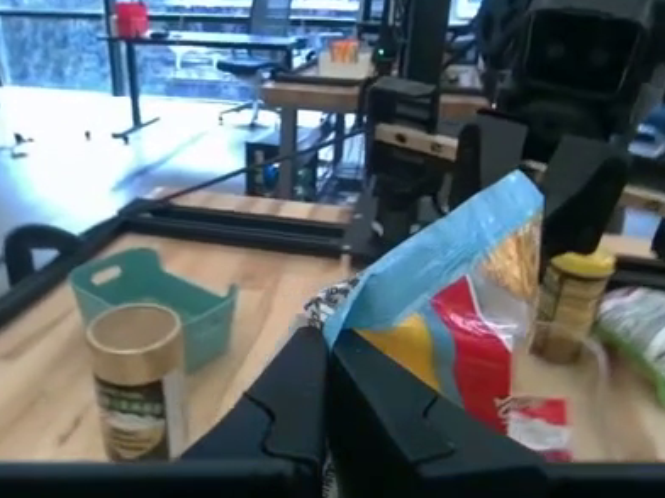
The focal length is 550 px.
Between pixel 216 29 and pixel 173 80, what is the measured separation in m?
0.601

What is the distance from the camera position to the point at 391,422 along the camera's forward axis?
68 mm

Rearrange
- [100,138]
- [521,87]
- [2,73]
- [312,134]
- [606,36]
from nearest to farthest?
[606,36], [521,87], [312,134], [100,138], [2,73]

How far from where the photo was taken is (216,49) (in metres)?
4.492

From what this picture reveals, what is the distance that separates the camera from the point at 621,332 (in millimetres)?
527

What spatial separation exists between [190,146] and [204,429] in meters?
4.171

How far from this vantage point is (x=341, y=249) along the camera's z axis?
70.8cm

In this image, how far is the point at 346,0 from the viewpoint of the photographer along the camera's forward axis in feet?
13.567

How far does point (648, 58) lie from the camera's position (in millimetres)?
248

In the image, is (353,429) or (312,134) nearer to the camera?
(353,429)

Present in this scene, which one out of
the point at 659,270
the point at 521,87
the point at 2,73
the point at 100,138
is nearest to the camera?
the point at 521,87

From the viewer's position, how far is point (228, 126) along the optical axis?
4.877 metres

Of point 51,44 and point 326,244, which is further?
point 51,44

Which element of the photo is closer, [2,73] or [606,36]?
[606,36]

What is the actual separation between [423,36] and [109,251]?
452 millimetres

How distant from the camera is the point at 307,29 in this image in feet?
13.909

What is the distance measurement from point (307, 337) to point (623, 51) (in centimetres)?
21.6

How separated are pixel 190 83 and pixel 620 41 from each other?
191.34 inches

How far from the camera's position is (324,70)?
217.2 centimetres

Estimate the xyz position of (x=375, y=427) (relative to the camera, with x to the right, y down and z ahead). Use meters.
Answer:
(0.005, 0.023, 0.071)

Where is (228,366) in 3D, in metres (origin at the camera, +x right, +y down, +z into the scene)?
(-0.096, 0.107, 0.491)

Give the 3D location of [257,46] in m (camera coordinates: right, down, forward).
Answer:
(-0.580, -1.534, 4.144)

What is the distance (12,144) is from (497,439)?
475.0 cm
